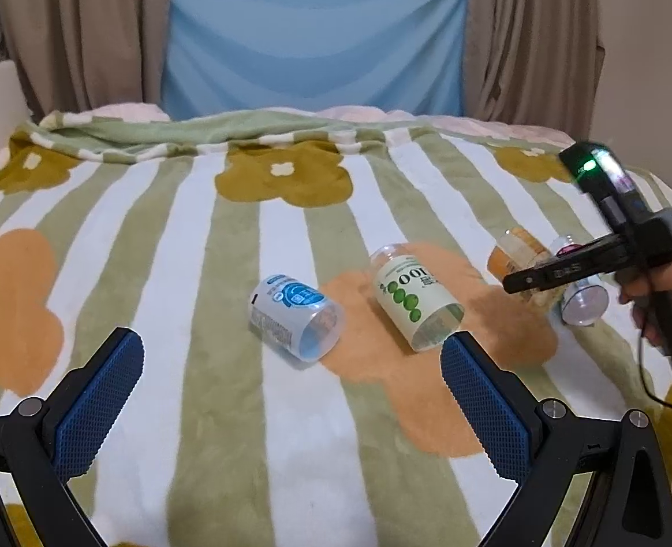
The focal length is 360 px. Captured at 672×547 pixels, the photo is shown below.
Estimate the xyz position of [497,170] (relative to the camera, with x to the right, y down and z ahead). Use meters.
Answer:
(0.325, -0.191, 0.634)

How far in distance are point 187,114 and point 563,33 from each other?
1.422m

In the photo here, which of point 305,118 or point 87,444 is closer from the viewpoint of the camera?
point 87,444

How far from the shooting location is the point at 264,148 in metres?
0.678

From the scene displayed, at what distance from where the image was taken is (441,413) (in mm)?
282

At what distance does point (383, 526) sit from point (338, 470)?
0.056 metres

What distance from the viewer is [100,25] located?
0.610 meters

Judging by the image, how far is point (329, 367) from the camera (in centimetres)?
31.7

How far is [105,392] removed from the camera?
0.251 feet

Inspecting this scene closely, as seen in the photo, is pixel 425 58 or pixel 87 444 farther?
pixel 425 58

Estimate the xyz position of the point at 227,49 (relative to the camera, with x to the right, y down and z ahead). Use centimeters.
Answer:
(-33.3, -70.8, 93.3)

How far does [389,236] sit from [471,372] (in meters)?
0.411

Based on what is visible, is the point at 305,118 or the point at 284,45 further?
the point at 284,45

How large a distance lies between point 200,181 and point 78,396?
55.7cm

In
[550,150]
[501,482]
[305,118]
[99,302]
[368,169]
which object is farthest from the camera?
[550,150]

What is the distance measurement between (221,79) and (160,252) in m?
0.843

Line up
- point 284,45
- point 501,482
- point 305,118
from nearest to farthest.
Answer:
1. point 501,482
2. point 305,118
3. point 284,45

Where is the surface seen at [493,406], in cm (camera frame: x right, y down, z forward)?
(4.2, 3.5, 8.3)

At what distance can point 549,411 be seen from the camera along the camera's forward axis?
7.3cm

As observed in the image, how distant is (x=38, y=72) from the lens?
2.063 feet

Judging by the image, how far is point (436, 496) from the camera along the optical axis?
22.2 centimetres

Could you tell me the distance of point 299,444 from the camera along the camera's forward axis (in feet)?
0.815

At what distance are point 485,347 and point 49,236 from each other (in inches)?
21.84
